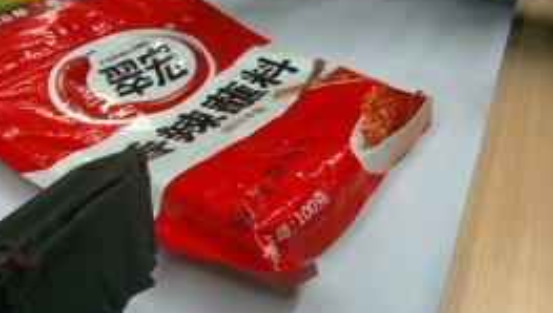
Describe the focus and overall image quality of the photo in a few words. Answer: Slightly blurry and low resolution
Report the depth value at the red pouch @ x=169, y=112. Answer in mm. Leave out the unit. Answer: 222
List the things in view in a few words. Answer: Red and white food packet, dark gripper finger, white surface, wood-grain surface
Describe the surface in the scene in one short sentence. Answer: There is a plain white surface with a light brown wood-grain area beside it.
